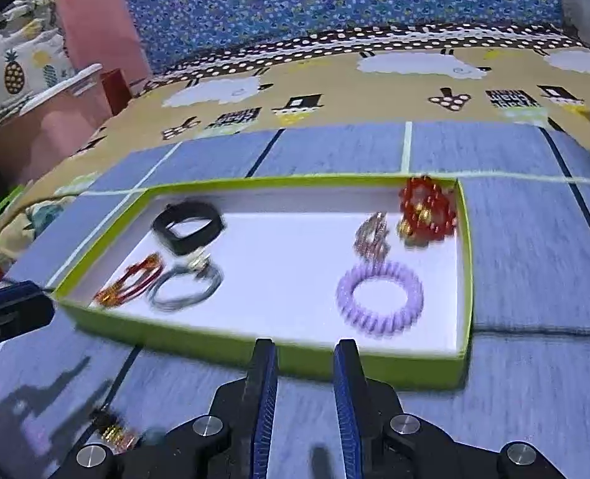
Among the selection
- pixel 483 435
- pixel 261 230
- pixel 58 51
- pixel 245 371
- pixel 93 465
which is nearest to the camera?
pixel 93 465

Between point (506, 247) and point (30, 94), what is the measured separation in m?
1.221

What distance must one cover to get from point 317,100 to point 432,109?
24.9 cm

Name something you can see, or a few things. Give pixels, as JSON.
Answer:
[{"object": "red bead bracelet", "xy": [427, 209]}, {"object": "small pinkish chain", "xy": [371, 234]}, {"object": "lilac coil tie", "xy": [380, 299]}]

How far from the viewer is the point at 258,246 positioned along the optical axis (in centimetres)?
29.2

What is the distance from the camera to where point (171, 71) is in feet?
4.615

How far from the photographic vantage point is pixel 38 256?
36.8cm

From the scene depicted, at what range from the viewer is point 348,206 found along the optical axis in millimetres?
298

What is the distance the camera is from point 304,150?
16.06 inches

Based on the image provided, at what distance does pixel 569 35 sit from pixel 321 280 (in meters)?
1.430

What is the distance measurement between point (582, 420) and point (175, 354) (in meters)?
0.234

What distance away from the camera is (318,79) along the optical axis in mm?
880

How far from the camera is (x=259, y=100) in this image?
32.74 inches

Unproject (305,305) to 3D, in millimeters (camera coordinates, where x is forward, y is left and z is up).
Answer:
(236, -6, -41)

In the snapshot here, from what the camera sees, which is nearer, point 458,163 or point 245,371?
point 245,371

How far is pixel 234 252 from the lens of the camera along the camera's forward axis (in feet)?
0.964

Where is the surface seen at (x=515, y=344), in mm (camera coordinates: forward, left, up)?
(177, -119, -56)

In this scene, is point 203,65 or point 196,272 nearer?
point 196,272
